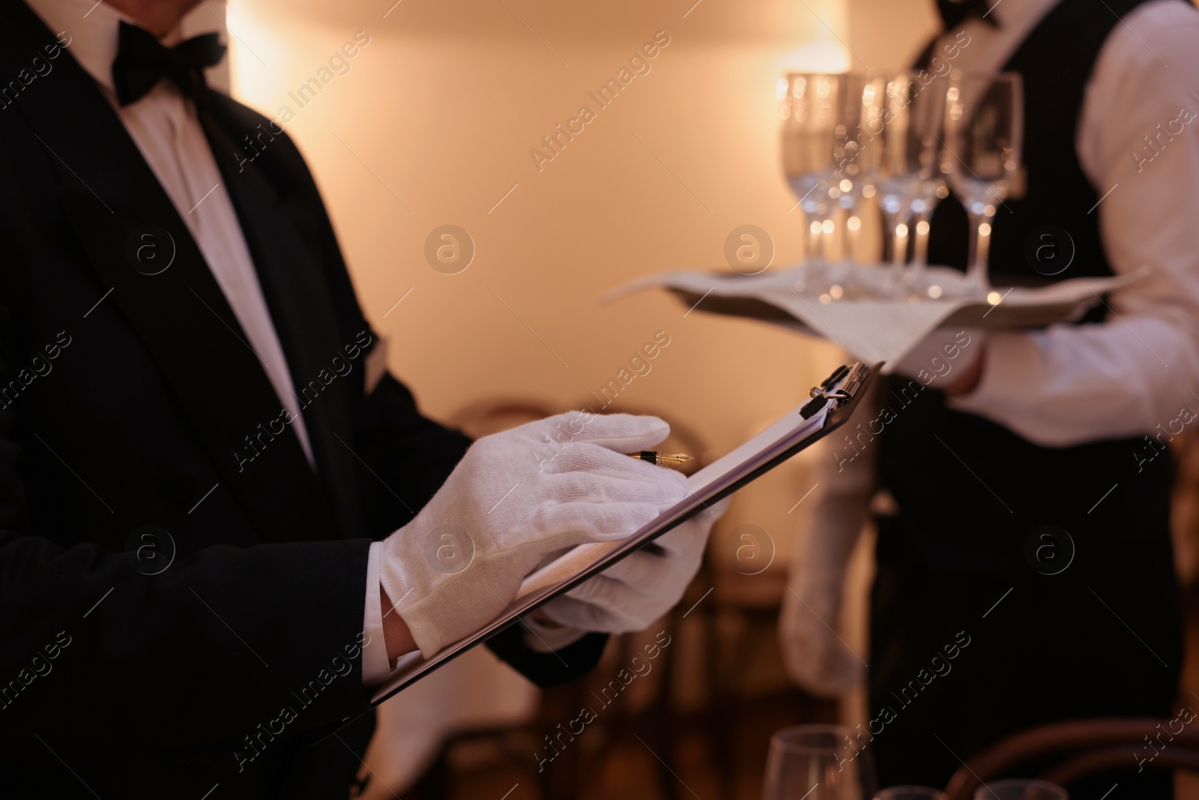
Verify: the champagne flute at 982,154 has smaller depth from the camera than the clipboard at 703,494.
no
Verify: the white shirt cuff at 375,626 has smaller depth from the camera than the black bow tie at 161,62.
yes
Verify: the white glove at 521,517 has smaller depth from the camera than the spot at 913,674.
yes
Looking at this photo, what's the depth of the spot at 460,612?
roughly 78.2 cm
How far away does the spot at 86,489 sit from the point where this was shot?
roughly 87.4 cm
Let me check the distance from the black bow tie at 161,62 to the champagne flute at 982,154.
roughly 70.1 cm
